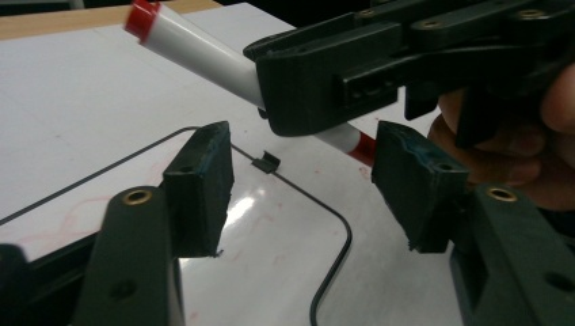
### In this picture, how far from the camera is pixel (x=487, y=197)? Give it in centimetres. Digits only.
7.0

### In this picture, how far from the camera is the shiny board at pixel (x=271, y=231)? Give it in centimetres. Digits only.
19.2

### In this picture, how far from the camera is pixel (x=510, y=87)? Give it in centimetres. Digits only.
9.0

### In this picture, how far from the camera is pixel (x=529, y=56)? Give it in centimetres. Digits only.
8.4

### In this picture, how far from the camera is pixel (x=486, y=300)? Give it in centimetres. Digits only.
6.1

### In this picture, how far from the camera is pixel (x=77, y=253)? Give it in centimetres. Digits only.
6.7

